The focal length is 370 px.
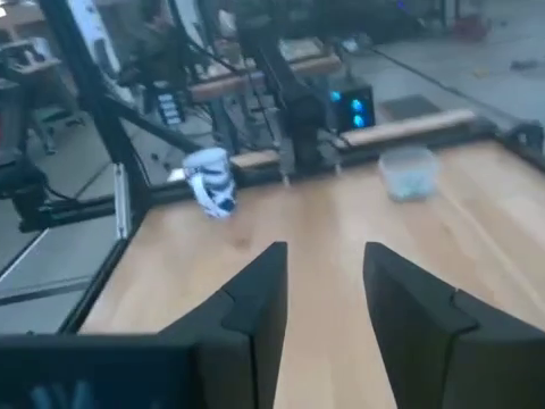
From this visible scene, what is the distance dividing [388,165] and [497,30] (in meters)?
4.917

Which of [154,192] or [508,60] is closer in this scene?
[154,192]

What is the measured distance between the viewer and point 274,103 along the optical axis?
27.98 inches

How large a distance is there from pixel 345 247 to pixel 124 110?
19.23 inches

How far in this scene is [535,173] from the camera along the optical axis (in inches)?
22.32

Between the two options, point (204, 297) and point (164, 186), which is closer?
point (204, 297)

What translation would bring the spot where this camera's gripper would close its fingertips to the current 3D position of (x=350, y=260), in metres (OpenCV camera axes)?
(0.090, 0.058, 0.387)

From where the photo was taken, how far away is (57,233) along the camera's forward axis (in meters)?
2.770

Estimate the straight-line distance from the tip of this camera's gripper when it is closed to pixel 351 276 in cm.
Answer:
37.7

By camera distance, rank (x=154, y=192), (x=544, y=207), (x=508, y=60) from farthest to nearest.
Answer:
(x=508, y=60) → (x=154, y=192) → (x=544, y=207)

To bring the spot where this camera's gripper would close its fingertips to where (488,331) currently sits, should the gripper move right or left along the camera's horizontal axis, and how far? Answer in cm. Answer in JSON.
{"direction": "right", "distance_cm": 1.8}

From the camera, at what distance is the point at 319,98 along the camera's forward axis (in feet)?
2.363

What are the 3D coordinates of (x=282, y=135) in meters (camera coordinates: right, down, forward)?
(0.021, -0.140, 0.748)

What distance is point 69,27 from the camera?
0.627m

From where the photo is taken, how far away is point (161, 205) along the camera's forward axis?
0.802 m

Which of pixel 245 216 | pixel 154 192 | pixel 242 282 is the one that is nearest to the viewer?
pixel 242 282

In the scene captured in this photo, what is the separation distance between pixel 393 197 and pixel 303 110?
0.783 ft

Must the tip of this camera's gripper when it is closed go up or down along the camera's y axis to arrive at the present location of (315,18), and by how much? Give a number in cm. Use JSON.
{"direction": "up", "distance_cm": 25.8}

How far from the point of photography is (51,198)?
2.732ft

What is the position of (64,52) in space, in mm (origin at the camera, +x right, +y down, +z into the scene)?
(-355, -259, 640)

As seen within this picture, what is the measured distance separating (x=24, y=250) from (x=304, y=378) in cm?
286.6

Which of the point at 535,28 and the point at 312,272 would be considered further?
the point at 535,28

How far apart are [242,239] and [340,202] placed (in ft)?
0.591

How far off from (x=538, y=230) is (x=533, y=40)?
470.4 cm

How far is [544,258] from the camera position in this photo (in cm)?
41.1

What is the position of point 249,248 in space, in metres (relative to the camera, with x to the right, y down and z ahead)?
(-0.036, 0.069, 0.581)

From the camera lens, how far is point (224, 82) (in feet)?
6.388
